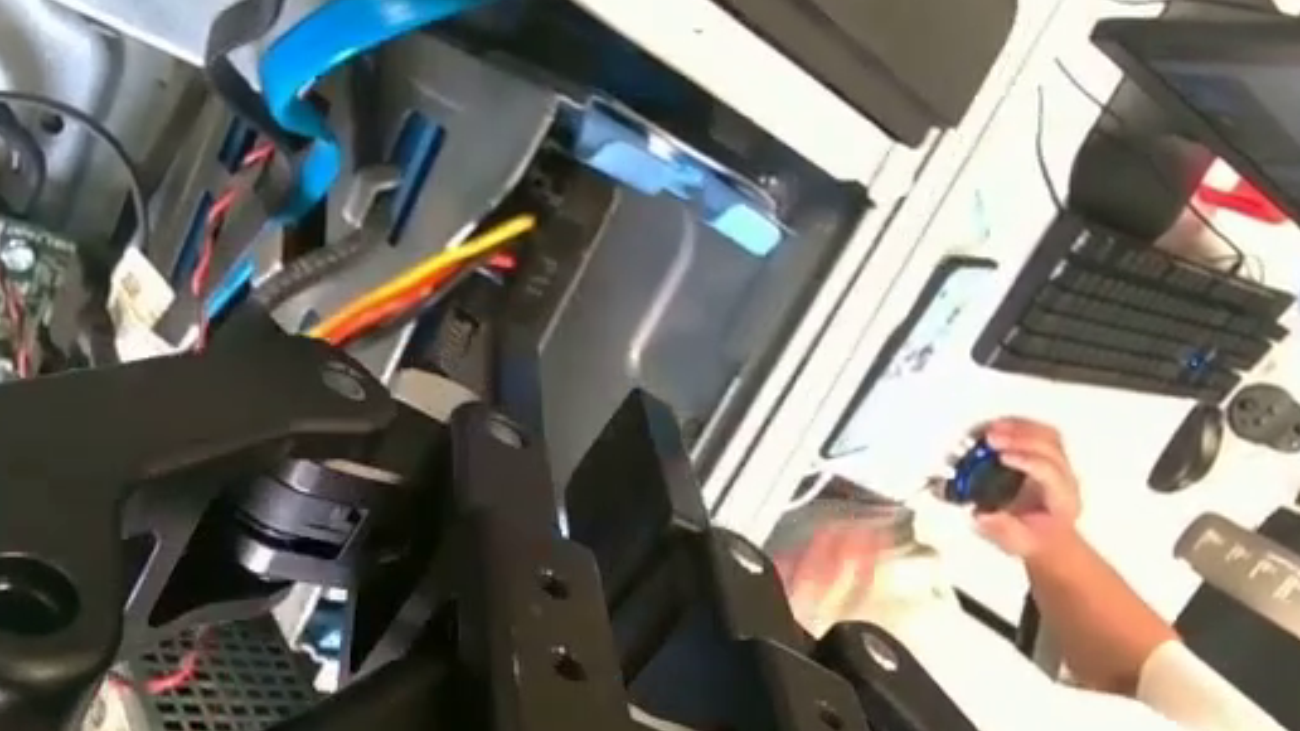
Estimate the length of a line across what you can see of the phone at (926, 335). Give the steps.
Physical span ≈ 16.1 cm
Edges: (854, 452), (975, 257)
Span in pixels = √((975 - 854)² + (452 - 257)²) = 229 px
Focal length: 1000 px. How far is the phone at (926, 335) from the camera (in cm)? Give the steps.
Depth = focal length · physical span / span in pixels = 1000 · 16.1 / 229 = 70.3 cm
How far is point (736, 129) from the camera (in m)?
0.171
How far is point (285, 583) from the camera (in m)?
0.105
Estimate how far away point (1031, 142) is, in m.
0.664
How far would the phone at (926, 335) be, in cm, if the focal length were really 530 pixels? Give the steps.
Depth = focal length · physical span / span in pixels = 530 · 16.1 / 229 = 37.3 cm
